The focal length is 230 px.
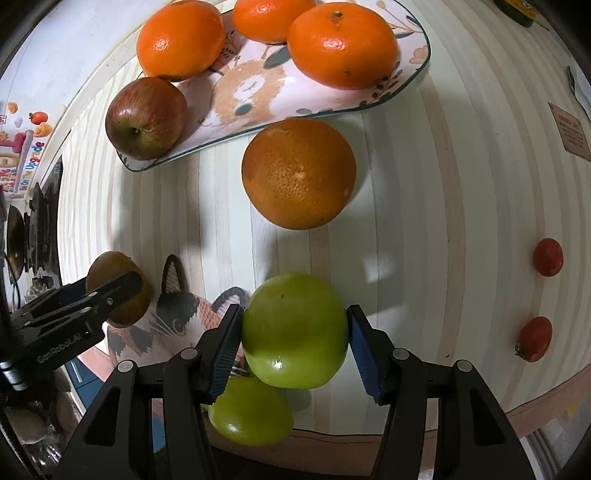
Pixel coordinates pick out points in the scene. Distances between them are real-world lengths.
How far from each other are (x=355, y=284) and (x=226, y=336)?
0.260 ft

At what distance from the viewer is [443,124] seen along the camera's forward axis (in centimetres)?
10.6

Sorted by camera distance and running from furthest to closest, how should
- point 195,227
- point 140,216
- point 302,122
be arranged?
point 140,216, point 195,227, point 302,122

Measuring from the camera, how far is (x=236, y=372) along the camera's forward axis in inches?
6.36

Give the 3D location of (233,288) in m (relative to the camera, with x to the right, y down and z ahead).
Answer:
(-0.042, 0.026, 0.156)

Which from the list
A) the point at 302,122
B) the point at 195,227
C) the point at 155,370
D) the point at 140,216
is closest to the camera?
the point at 155,370

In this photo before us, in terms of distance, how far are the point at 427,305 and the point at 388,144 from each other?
0.327ft

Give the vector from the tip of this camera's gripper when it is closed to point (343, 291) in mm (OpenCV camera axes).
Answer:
(29, -12, 5)

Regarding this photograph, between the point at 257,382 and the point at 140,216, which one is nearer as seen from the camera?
the point at 257,382

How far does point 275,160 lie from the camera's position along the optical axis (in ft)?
0.277

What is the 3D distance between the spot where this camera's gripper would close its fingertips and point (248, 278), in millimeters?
43

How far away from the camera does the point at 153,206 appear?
0.177 m

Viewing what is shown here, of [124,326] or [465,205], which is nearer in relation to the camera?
[465,205]

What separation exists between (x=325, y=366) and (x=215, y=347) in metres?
0.048

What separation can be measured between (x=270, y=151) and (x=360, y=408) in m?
0.174

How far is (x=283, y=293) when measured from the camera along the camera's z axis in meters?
0.100

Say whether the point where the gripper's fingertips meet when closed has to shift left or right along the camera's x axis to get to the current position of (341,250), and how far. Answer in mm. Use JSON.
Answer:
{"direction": "right", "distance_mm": 27}

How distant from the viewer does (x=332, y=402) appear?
0.140 m

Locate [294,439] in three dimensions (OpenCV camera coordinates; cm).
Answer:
(0.0, 16.8, 15.3)

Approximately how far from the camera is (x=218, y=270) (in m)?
0.158

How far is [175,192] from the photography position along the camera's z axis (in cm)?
16.7

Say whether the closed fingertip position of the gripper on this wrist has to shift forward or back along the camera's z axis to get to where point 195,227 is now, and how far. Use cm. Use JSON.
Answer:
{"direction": "forward", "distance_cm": 3.3}

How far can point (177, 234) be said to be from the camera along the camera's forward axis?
0.553ft

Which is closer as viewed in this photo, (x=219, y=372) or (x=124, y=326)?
(x=219, y=372)

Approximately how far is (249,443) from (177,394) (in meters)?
0.103

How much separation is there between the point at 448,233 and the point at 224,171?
15.3 centimetres

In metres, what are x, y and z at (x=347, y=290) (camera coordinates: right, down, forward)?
(0.032, 0.023, 0.133)
